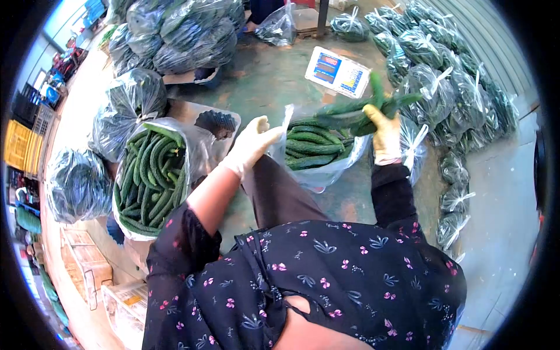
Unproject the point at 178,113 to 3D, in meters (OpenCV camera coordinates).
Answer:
(-0.531, -0.316, 0.839)

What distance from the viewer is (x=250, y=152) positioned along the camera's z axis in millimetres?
327

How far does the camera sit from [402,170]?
1.012ft

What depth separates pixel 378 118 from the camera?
302mm

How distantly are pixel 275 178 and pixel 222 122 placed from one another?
0.580 meters

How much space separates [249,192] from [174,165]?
49.4 centimetres

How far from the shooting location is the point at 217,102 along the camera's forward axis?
101.6 cm

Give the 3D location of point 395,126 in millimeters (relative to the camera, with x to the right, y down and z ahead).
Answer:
(250, -93, 303)

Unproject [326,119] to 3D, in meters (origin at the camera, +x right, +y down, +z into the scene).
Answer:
(0.118, -0.120, 0.393)

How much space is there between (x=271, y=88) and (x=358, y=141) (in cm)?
67.2

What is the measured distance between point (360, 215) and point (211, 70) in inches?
45.78

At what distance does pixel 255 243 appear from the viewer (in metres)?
0.248

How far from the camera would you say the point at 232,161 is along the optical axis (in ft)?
1.047

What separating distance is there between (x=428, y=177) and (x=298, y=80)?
1.071 m

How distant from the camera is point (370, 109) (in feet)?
1.002

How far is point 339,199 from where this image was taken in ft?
2.837

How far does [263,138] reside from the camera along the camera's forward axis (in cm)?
34.6
